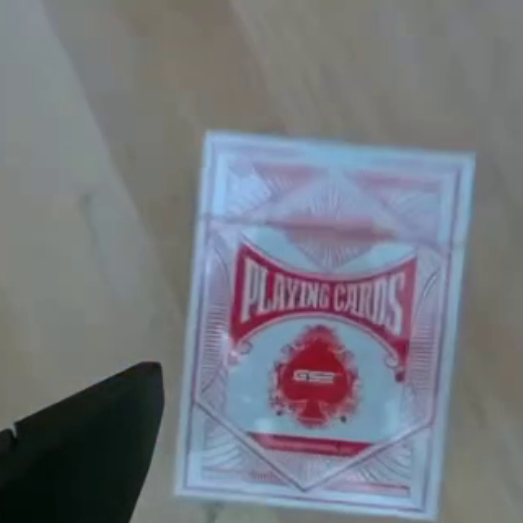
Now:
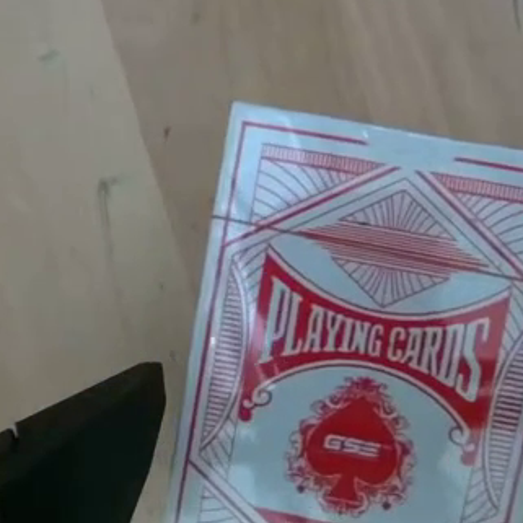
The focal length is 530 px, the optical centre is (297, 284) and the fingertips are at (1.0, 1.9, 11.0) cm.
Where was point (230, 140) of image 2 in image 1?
[205, 160]
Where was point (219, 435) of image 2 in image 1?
[215, 379]
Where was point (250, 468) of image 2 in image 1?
[240, 402]
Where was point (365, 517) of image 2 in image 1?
[329, 429]
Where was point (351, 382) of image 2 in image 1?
[309, 329]
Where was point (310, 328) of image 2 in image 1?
[275, 292]
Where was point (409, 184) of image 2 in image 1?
[337, 182]
